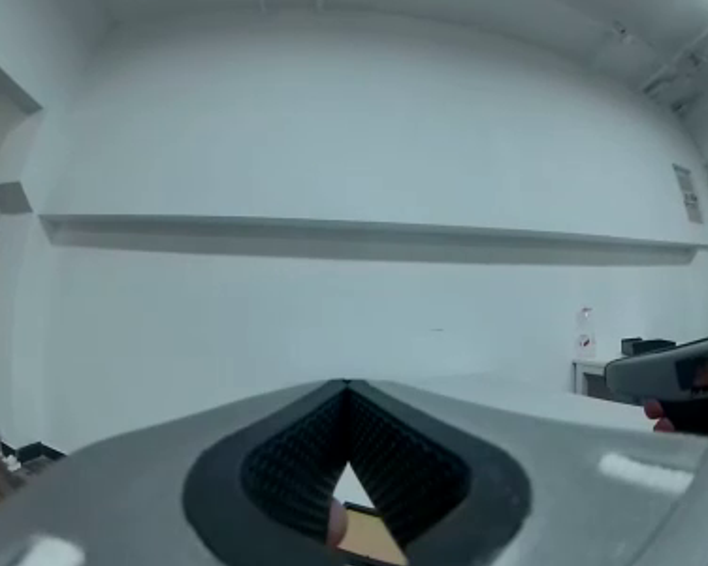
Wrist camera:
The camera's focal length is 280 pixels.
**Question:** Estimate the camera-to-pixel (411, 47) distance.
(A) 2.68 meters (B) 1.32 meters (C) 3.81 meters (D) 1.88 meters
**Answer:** (B)

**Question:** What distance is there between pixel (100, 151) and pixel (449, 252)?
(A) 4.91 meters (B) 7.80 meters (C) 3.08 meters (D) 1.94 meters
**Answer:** (D)

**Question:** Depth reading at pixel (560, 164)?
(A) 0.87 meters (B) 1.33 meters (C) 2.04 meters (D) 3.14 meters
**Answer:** (B)

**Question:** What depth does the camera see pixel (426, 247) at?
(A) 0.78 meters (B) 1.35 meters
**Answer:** (B)

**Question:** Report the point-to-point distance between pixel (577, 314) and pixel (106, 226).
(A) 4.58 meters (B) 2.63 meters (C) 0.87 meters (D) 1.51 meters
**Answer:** (B)

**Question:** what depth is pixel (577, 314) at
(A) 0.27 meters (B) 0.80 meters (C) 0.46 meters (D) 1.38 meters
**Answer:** (D)

